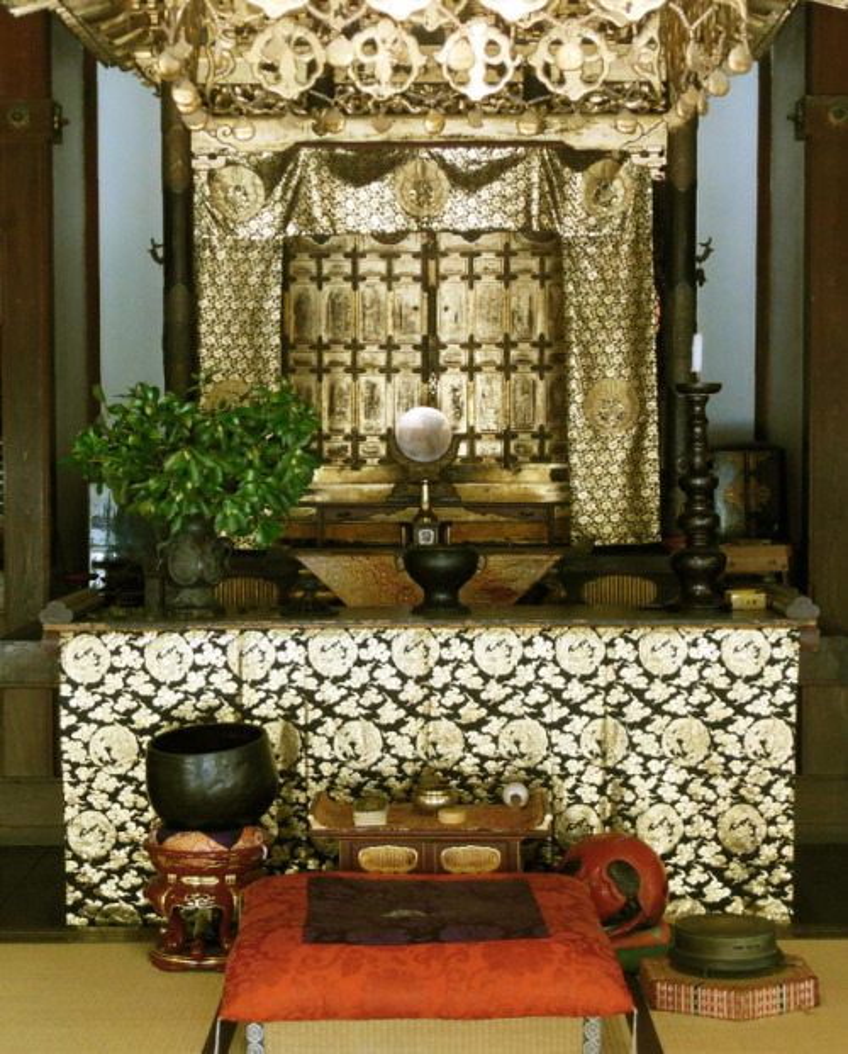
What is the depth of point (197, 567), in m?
3.699
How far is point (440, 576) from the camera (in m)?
3.752
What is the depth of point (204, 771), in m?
3.260
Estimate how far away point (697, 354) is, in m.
3.596
